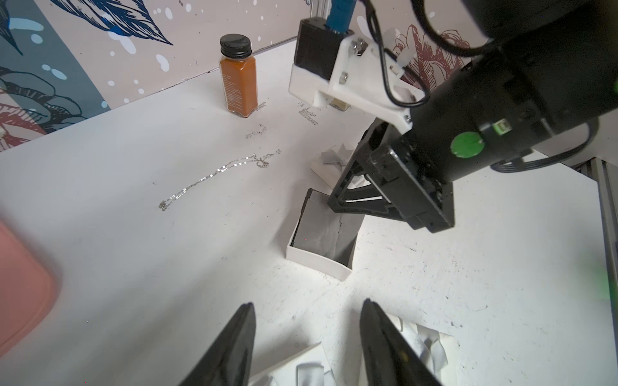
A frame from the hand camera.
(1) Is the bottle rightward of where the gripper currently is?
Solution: no
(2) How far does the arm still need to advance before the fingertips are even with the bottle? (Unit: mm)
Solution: 292 millimetres
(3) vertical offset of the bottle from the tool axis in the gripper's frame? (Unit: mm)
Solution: 98 millimetres up
